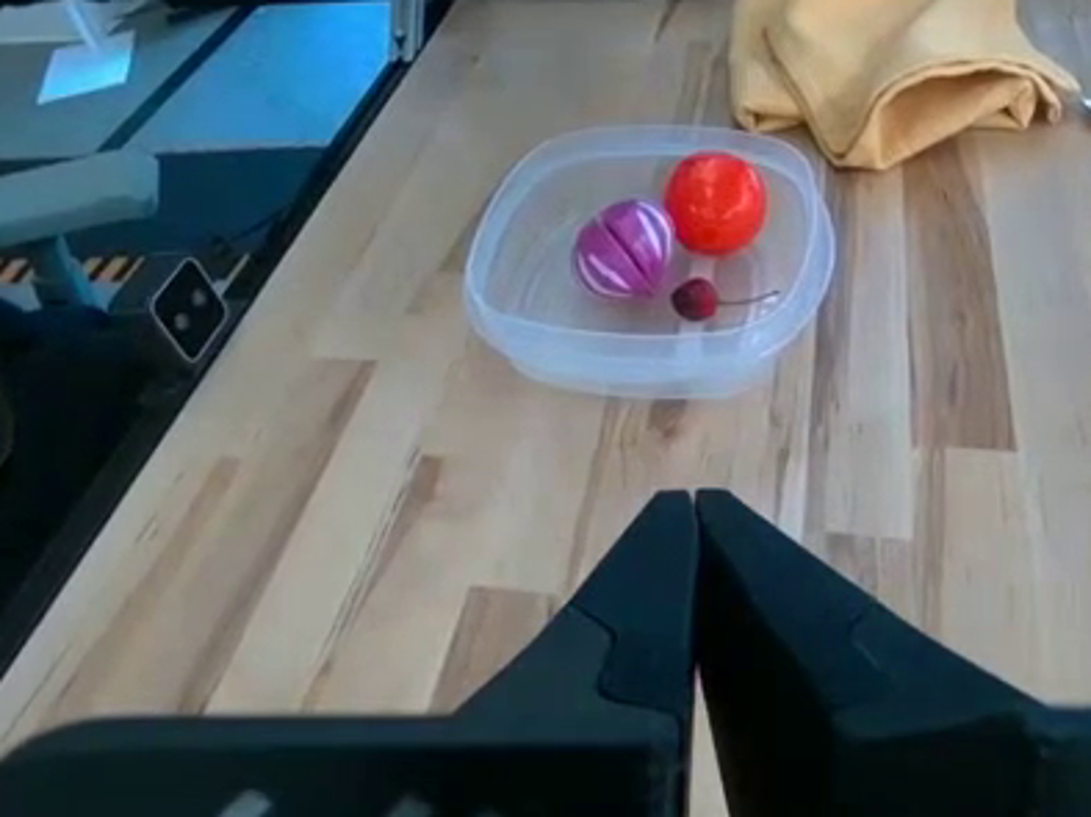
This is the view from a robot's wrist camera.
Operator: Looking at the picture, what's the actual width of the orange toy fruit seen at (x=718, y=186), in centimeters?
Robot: 5.2
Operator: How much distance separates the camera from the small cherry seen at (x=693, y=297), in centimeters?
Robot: 44.8
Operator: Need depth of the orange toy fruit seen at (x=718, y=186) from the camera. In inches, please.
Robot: 18.1
